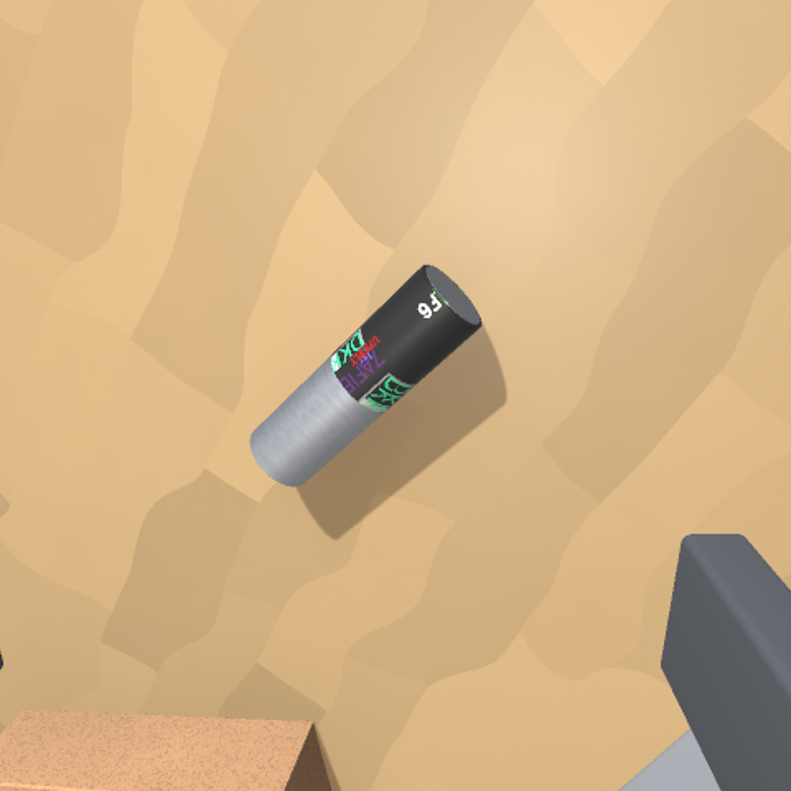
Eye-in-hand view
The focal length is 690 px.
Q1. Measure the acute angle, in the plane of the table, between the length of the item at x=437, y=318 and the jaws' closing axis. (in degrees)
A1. 45 degrees

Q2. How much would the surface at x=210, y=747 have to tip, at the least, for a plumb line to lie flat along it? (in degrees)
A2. 0 degrees

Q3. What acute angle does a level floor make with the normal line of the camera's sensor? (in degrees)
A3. 65 degrees

